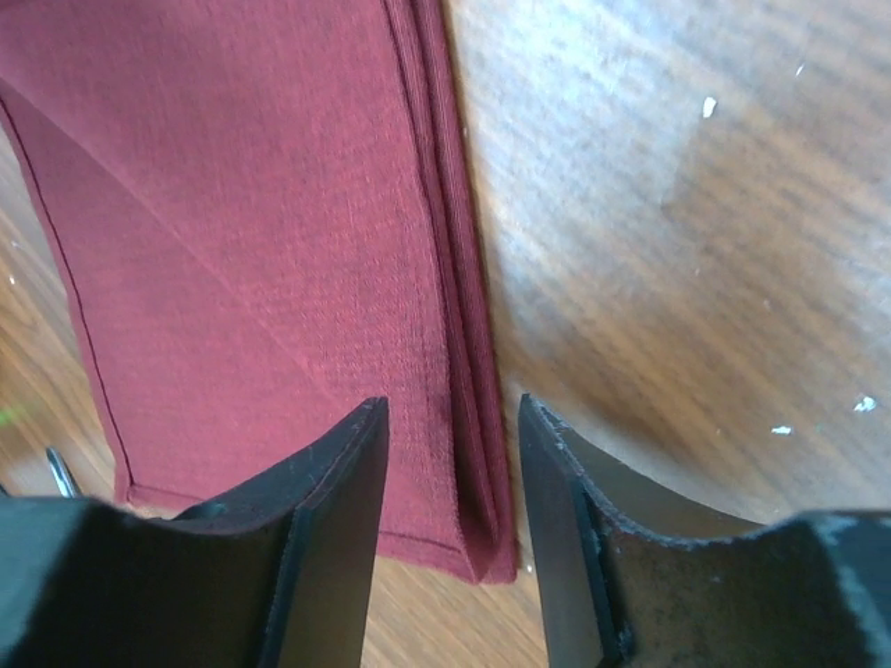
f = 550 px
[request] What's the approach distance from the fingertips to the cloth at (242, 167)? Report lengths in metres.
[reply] 0.099m
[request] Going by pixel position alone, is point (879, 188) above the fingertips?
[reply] yes
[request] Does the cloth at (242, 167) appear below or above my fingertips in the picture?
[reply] above
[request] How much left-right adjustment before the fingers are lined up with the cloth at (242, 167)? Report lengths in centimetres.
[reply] left 7.9cm
